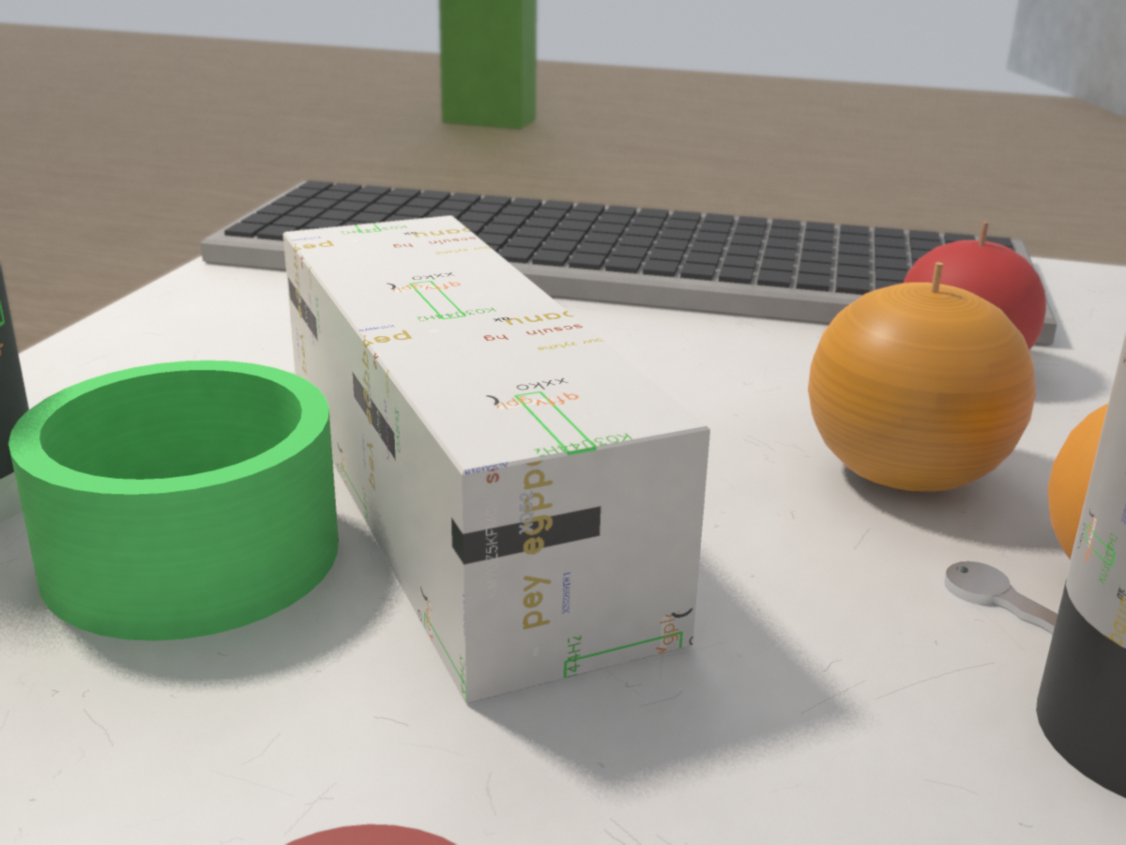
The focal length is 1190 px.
Estimate, in the real 3D scene, the distance from the box seen at column 499, row 454 to the key seen at column 995, row 591. Give it in mm.
~170 millimeters
which one closer to camera, the box seen at column 499, row 454 or the keyboard seen at column 623, row 249?
The box
Tell me the distance between the camera and the key seen at column 995, row 591. Give it in mm.
~366 millimeters
Please tell me the depth of the spot at column 280, row 416 as seen from the camera. Give it in mm.
~392 millimeters
Is the spot at column 1064, row 751 or the spot at column 379, row 345 the nearer one?
The spot at column 1064, row 751
Tell me the distance from the viewpoint to the spot at column 595, row 623. Give it in mm.
~324 millimeters
How far away does the spot at column 557, row 209 sit from the point where this was shot in mm?
~689 millimeters
camera to the spot at column 251, row 519 distance pls
Give it in mm.
~336 millimeters
